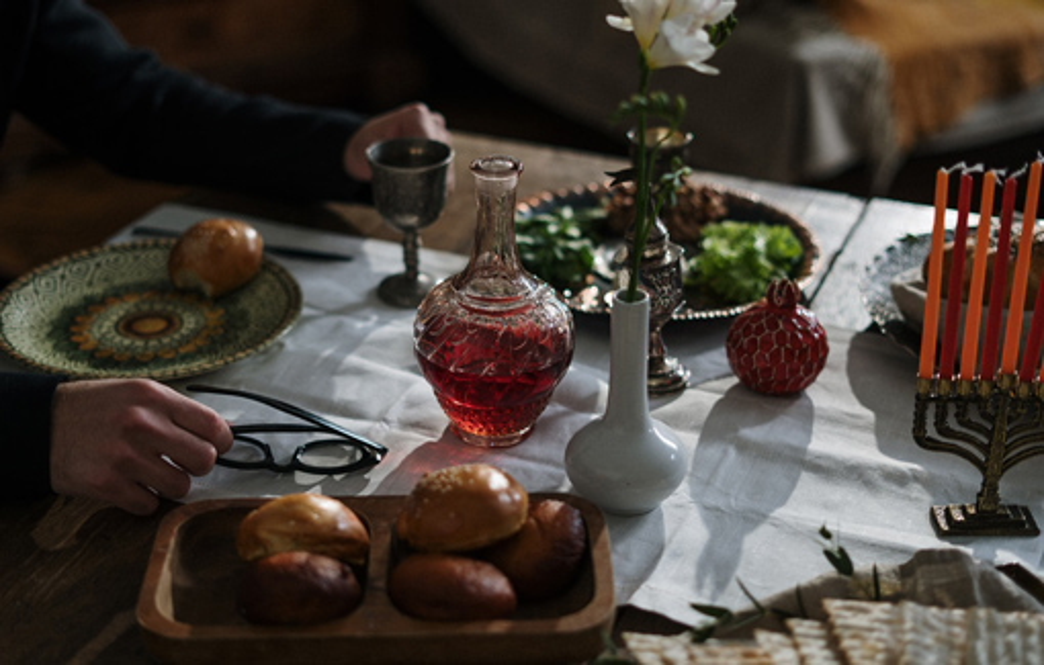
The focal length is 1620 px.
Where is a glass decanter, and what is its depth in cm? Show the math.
Location: (494, 326)
Edges: (490, 447), (496, 156)
Size in pixels = √((496 - 490)² + (447 - 156)²) = 291 px
Actual size ≈ 22.4 cm
Distance from the camera = focal length × actual size / size in pixels = 1620 × 22.4 / 291 = 124.7 cm
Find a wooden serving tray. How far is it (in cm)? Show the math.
Location: (367, 633)
Edges: (142, 592), (613, 612)
Size in pixels = √((613 - 142)² + (612 - 592)²) = 471 px
Actual size ≈ 30.3 cm
Distance from the camera = focal length × actual size / size in pixels = 1620 × 30.3 / 471 = 104.2 cm
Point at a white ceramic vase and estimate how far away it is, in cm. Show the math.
Location: (627, 428)
Edges: (621, 291), (625, 514)
Size in pixels = √((625 - 621)² + (514 - 291)²) = 223 px
Actual size ≈ 16.3 cm
Distance from the camera = focal length × actual size / size in pixels = 1620 × 16.3 / 223 = 118.4 cm
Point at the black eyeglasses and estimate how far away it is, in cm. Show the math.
Location: (308, 453)
Edges: (187, 387), (381, 459)
Size in pixels = √((381 - 187)² + (459 - 387)²) = 207 px
Actual size ≈ 16.3 cm
Distance from the camera = focal length × actual size / size in pixels = 1620 × 16.3 / 207 = 127.6 cm
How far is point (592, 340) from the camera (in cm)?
145.3
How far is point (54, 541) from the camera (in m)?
1.19
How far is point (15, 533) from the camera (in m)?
1.20
